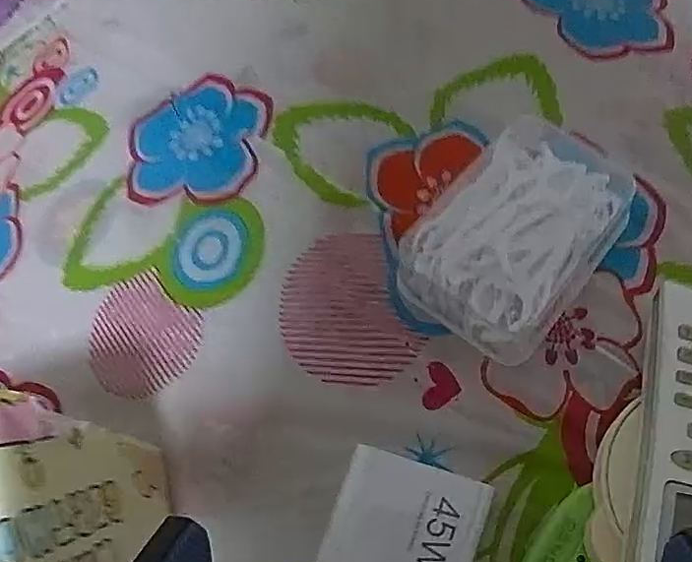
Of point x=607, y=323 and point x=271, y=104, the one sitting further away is point x=271, y=104.
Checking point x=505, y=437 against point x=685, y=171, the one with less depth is point x=505, y=437.
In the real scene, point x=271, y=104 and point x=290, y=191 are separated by 5.4 cm, point to point.
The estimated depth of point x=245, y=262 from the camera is 24.5 cm.
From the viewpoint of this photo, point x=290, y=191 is 25.7 cm away.
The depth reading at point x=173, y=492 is 21.0 cm.
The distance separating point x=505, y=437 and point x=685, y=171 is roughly 14.4 cm.
